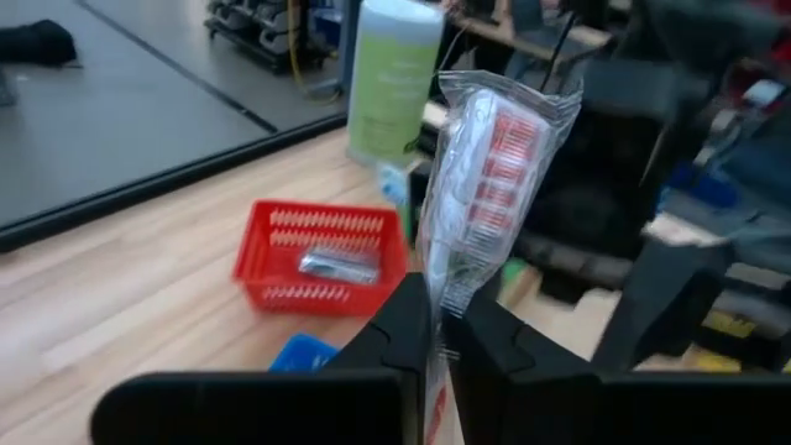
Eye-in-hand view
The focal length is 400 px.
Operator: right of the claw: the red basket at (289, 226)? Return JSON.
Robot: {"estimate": false}
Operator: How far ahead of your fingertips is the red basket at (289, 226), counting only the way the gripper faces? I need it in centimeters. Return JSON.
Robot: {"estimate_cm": 30}
